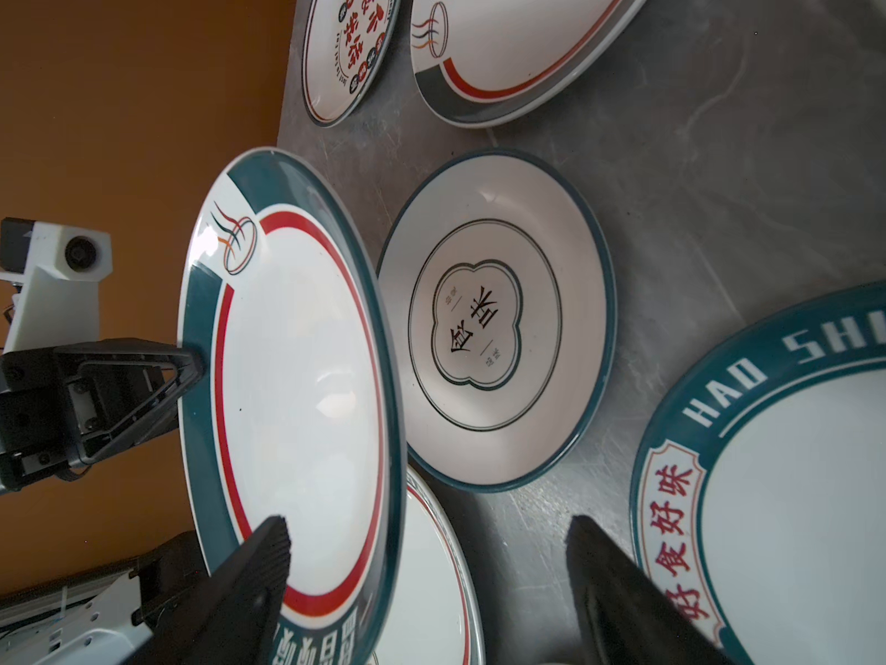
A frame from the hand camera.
Operator: For the HAO WEI plate at x=802, y=490 to come early in a sideways sweep across the picture, which side should the sweep start on, left or right?
Robot: right
Operator: I want a half-size crop that excludes the part of the HAO WEI plate at x=802, y=490. Which half do I discard, left or right?
Robot: right
